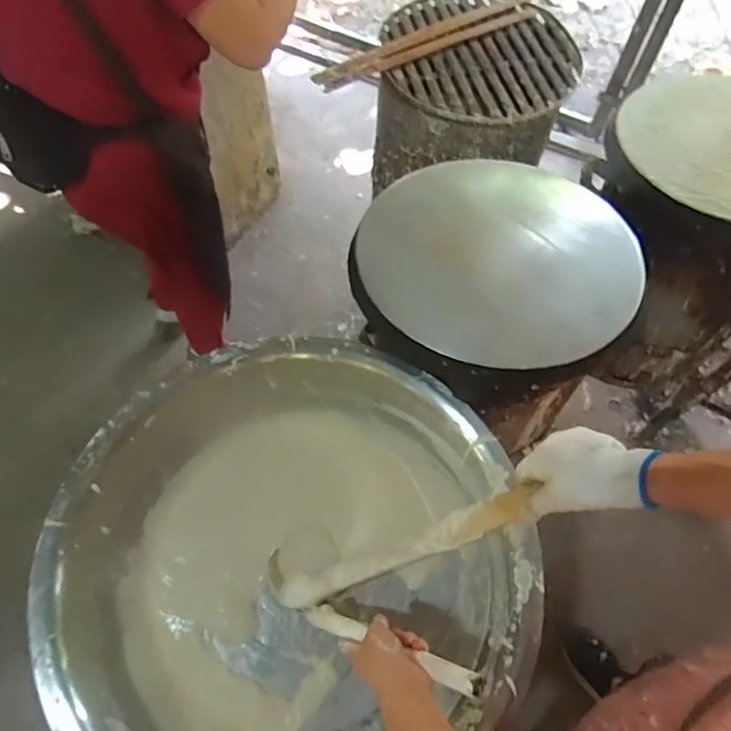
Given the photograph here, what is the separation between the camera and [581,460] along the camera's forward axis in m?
0.498

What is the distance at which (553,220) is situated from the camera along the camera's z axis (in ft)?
2.544

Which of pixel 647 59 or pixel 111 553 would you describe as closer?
pixel 111 553

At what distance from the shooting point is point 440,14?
1085 millimetres

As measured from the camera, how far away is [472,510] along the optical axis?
0.583 meters

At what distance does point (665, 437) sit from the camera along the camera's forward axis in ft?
4.795

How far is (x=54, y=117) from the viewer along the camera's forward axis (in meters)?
0.806

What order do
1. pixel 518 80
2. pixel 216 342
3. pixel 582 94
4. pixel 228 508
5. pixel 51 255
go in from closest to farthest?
pixel 228 508 → pixel 518 80 → pixel 216 342 → pixel 51 255 → pixel 582 94

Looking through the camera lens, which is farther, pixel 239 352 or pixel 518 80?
pixel 518 80

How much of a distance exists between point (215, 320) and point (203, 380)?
2.319 feet

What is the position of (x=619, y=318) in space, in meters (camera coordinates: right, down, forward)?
(0.335, -0.062, 0.693)

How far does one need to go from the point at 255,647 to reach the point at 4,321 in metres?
1.526

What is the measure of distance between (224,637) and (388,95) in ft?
3.081

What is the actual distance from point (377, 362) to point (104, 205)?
589 millimetres

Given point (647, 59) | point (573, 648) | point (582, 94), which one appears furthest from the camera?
point (582, 94)

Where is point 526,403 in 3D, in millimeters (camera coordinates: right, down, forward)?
(232, 55, 761)

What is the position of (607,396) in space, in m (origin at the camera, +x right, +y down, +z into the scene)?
(0.704, 0.091, 1.532)

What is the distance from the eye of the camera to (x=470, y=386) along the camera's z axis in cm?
66.7

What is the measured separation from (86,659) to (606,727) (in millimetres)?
583

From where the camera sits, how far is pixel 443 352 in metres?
0.656

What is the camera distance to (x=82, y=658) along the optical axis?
57.4 cm

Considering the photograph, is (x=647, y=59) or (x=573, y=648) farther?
(x=647, y=59)

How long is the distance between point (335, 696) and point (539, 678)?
0.642 m
